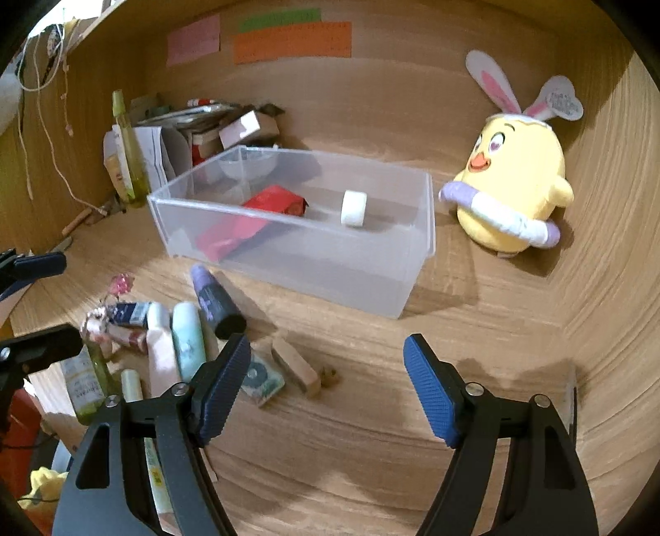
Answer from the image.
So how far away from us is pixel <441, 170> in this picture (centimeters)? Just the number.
35.1
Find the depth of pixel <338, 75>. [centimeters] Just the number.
30.0
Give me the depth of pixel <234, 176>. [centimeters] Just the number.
31.9
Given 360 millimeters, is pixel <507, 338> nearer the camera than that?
Yes.
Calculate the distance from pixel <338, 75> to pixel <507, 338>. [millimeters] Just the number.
405
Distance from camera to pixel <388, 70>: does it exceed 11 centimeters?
Yes.
